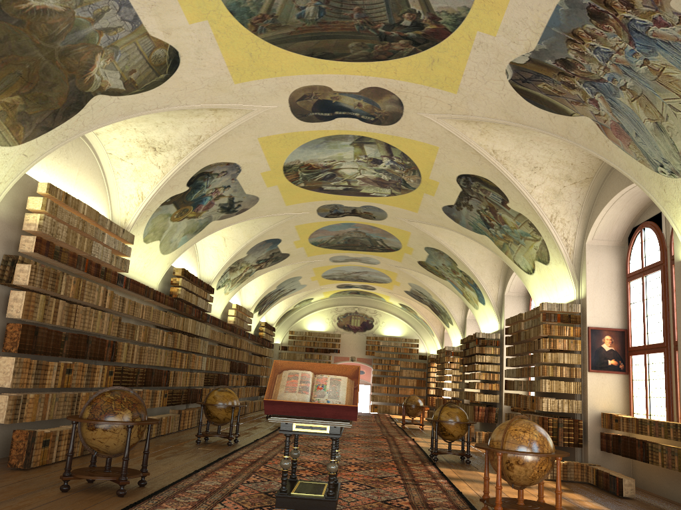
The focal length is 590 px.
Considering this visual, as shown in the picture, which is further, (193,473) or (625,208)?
(625,208)

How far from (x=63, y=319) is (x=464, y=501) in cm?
781

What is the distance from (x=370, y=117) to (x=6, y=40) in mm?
7183

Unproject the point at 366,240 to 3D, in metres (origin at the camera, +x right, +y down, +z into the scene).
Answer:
(1.05, -1.07, 24.08)

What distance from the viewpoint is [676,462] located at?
9.66 meters

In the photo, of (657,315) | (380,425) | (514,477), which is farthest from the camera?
(380,425)

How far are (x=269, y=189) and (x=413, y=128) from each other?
5.63 metres

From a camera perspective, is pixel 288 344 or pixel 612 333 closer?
pixel 612 333

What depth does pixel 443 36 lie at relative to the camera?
9520 mm

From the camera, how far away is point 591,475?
39.6ft

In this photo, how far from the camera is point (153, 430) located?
49.2ft

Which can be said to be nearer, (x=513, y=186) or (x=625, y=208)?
(x=625, y=208)

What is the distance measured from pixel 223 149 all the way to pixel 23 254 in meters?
5.03

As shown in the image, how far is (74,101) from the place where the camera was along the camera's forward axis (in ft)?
32.0

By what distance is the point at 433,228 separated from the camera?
2009 centimetres

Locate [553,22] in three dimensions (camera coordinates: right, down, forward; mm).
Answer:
(2974, -3417, 8226)

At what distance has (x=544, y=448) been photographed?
792 centimetres

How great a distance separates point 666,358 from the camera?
11323 mm

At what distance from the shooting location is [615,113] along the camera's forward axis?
9.03 m

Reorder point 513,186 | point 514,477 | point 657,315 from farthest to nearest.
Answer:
1. point 513,186
2. point 657,315
3. point 514,477

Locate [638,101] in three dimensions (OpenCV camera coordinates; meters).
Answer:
(4.28, -2.38, 8.46)

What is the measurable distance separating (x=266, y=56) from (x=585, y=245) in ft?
27.2

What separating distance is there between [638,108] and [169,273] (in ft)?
46.8
